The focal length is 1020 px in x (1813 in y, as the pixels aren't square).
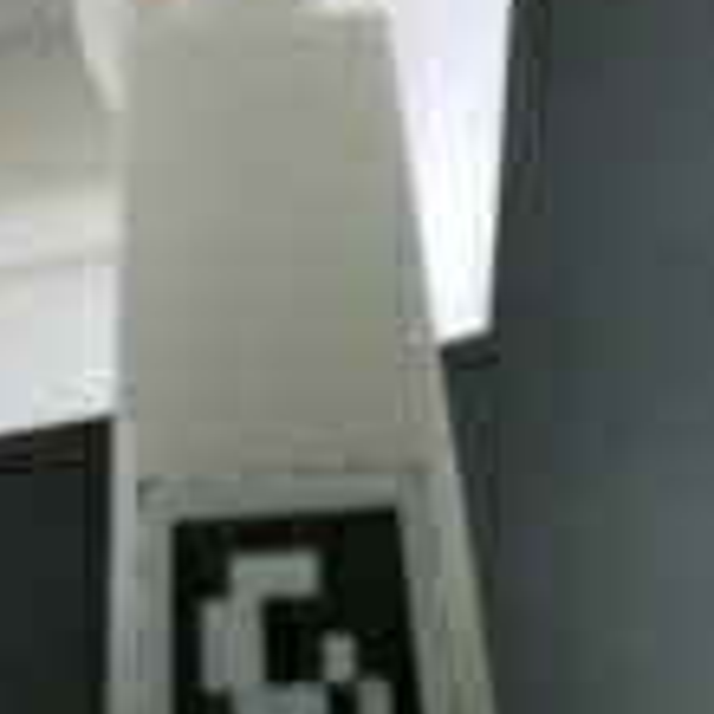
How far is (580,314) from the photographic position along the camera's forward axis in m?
0.228

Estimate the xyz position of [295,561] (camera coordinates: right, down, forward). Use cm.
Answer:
(-0.5, 0.9, 8.4)

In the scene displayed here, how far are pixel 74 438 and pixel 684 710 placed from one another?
0.572 ft

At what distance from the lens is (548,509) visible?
25.4cm

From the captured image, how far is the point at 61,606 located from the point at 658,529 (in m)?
0.148

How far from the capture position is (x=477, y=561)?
0.850ft

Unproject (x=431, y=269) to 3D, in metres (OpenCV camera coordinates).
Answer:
(0.012, -0.008, 0.174)

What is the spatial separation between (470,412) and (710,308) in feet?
0.171

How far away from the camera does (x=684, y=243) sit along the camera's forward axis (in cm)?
22.3

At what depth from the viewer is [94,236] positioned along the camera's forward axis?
0.164 m

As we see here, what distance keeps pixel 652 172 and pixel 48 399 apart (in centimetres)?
12.2

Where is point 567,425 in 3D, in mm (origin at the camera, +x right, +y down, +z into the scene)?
(48, 9, 242)

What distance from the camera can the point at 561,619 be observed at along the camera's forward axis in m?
0.273

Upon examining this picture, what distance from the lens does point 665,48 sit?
0.202m

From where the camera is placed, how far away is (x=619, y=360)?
0.772ft

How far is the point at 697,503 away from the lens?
25.8 centimetres

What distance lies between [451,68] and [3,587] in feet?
0.472
